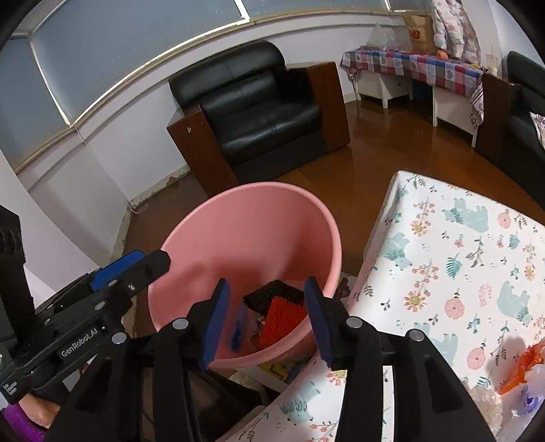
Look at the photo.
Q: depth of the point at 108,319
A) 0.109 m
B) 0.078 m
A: B
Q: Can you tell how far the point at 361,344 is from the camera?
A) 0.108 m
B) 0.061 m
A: B
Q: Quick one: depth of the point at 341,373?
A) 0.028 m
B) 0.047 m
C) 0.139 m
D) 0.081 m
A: C
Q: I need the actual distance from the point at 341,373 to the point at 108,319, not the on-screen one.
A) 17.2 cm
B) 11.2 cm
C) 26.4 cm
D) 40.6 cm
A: A
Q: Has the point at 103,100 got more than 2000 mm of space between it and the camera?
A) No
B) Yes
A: A
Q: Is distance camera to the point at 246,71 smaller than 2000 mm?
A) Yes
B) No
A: A
